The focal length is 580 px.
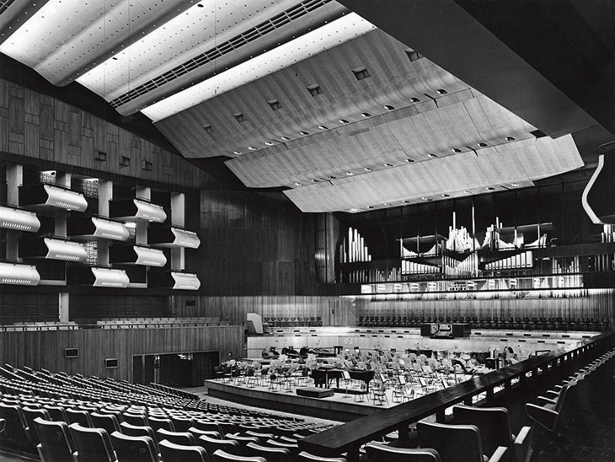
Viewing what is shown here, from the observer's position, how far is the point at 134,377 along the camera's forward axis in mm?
18547

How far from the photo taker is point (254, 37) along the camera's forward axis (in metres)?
13.8

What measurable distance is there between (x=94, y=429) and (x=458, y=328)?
17379 mm

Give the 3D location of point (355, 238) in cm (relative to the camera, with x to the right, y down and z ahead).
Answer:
(207, 31, 2489)

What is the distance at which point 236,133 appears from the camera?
18469mm

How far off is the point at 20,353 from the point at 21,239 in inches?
143

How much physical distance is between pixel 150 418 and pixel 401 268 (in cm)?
1837

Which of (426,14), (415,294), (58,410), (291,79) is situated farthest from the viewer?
(415,294)

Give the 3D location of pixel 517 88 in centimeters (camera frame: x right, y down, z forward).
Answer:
(129, -87, 356)

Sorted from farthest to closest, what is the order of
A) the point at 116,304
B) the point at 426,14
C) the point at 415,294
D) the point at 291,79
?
the point at 415,294, the point at 116,304, the point at 291,79, the point at 426,14

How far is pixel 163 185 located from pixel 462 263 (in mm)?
11012

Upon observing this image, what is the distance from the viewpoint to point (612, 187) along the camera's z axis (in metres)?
4.50

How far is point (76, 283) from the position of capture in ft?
58.1

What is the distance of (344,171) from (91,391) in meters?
11.7

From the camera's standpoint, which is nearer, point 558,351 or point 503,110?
point 558,351

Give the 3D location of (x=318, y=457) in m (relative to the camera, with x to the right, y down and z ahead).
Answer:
(0.05, 1.02, 2.62)

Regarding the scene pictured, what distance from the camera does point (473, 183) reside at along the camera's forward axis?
62.5 ft

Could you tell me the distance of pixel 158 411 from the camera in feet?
22.5

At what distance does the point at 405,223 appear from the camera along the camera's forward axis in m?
23.8

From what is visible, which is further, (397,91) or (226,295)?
(226,295)

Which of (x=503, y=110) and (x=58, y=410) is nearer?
(x=58, y=410)

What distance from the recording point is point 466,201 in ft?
72.8

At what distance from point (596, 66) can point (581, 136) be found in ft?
6.61
